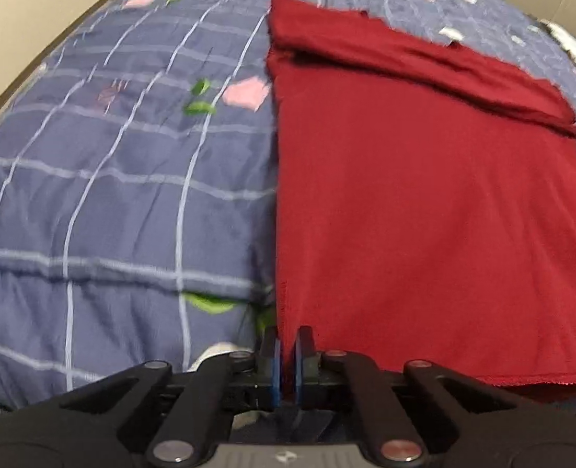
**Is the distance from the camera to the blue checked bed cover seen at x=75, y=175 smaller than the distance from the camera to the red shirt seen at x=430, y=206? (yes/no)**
yes

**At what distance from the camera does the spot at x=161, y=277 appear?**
18.9 cm.

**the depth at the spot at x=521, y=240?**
About 26.7 cm from the camera.

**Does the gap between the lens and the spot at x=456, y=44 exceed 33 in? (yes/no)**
no

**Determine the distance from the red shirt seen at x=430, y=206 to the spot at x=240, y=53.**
Roughly 24.9 cm.

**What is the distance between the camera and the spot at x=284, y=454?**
Looks like 5.9 cm.

